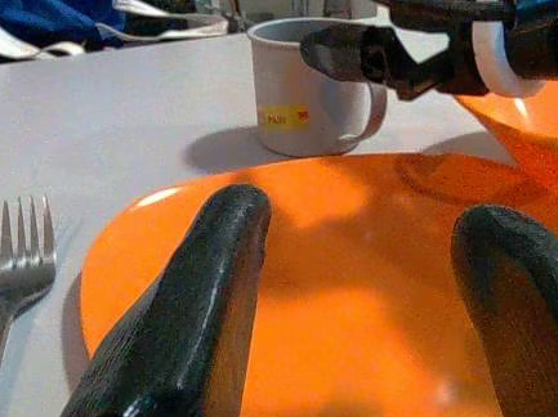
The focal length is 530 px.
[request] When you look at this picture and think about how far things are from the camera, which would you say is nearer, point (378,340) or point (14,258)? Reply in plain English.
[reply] Point (378,340) is nearer the lens.
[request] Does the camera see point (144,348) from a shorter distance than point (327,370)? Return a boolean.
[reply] true
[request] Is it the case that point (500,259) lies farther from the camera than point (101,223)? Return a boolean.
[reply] false
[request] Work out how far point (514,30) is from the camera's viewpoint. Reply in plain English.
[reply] Depth: 0.147 meters.
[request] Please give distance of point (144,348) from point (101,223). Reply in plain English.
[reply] About 0.244 meters apart.
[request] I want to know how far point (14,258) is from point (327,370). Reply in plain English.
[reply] Roughly 0.157 meters.
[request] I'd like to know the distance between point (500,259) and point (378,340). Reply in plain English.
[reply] It's about 0.128 meters.
